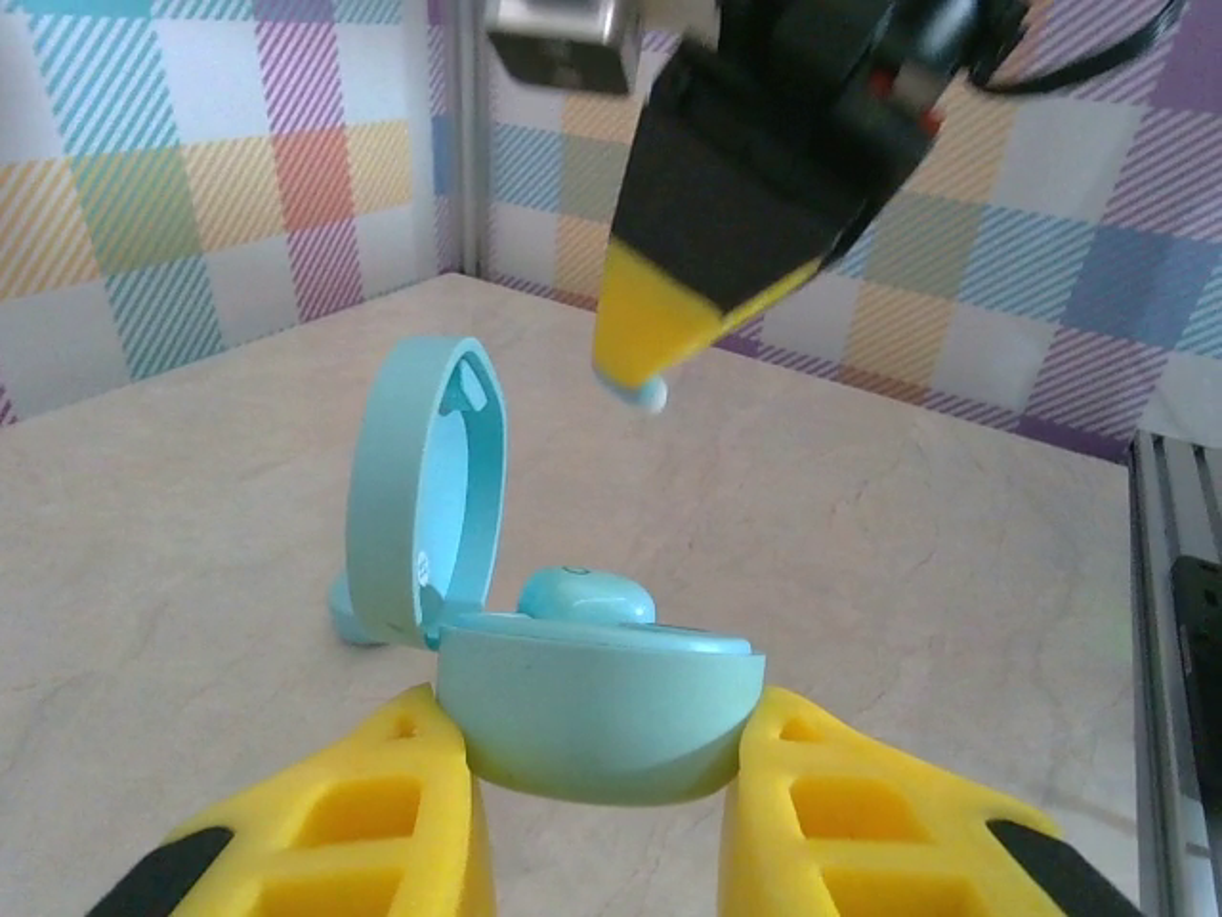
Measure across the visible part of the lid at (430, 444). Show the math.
Real size ~ 3.7 cm
Endpoints: (411, 644), (441, 336)
Size in pixels = sqrt((441 - 411)**2 + (644 - 336)**2) = 309 px
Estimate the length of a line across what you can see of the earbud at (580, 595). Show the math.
Real size ~ 1.8 cm
Endpoints: (521, 590), (652, 601)
Size in pixels = sqrt((652 - 521)**2 + (601 - 590)**2) = 131 px
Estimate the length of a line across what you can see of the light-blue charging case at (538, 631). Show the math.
Real size ~ 5.2 cm
Endpoints: (359, 433), (689, 797)
Size in pixels = sqrt((689 - 359)**2 + (797 - 433)**2) = 491 px
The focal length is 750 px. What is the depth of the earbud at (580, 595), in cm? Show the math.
Depth = focal length * real size / size in pixels = 750 * 1.8 / 131 = 10.3 cm
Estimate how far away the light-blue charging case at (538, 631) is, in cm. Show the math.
Depth = focal length * real size / size in pixels = 750 * 5.2 / 491 = 7.9 cm
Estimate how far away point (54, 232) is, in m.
0.538
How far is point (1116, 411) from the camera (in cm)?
65.9
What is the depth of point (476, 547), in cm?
12.7
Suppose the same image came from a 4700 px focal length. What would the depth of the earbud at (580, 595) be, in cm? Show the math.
Depth = focal length * real size / size in pixels = 4700 * 1.8 / 131 = 64.6 cm
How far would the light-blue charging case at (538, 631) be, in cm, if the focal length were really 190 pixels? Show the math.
Depth = focal length * real size / size in pixels = 190 * 5.2 / 491 = 2.0 cm
